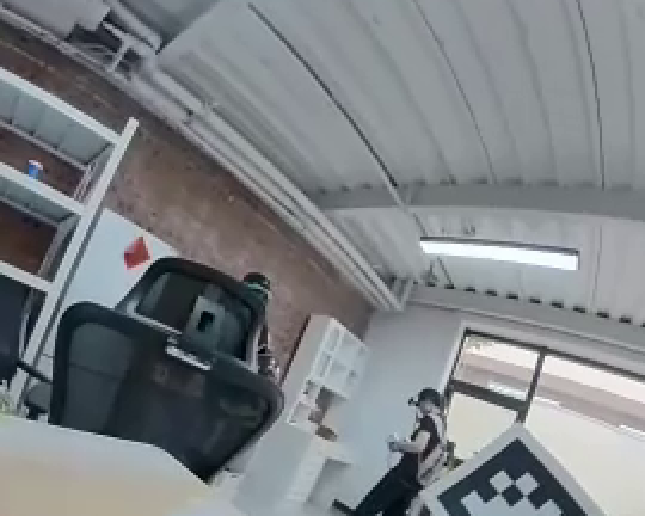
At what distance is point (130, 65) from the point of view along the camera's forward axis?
7.036 feet

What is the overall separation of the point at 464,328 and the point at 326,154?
8.546 feet

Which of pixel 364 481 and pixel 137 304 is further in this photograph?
pixel 364 481

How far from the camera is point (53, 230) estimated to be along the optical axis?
6.053 ft

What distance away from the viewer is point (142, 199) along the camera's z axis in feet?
7.945

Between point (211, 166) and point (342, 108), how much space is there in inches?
42.84

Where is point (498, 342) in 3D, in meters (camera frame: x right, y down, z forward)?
(2.096, 0.876, 4.404)

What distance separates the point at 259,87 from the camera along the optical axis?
2624mm

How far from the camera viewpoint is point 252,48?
2312 millimetres

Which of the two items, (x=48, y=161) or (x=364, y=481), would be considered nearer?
(x=48, y=161)

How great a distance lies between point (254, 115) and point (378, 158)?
3.260 feet

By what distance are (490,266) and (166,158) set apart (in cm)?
311.9

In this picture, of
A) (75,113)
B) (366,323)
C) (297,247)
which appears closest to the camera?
(75,113)

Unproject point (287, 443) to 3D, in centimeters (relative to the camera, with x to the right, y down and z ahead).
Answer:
(-21.0, 156.8, 289.9)

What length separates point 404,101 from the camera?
2.445 m

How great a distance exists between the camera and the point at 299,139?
10.073 ft

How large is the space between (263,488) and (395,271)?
115.20 inches

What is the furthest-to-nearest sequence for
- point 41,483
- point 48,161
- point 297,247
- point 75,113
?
point 297,247 → point 48,161 → point 75,113 → point 41,483

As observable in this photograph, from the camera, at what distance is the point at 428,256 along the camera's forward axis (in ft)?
13.323

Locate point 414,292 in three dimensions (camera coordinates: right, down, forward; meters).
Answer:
(1.130, 0.395, 4.755)

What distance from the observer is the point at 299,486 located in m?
2.838

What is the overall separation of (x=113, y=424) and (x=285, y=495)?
2639 millimetres

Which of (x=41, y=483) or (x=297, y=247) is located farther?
(x=297, y=247)
